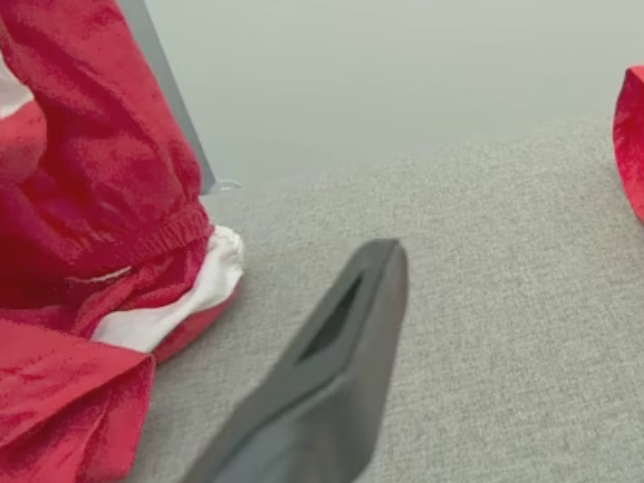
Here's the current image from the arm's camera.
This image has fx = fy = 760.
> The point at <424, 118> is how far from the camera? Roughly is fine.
775 mm
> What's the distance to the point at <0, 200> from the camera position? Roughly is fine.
294 mm
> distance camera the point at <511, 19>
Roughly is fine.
716 mm
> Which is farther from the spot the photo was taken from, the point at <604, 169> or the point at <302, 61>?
The point at <302, 61>
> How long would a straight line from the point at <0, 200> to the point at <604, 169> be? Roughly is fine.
266 mm
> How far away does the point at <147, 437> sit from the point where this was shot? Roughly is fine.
304 mm
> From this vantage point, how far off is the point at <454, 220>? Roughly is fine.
377 mm
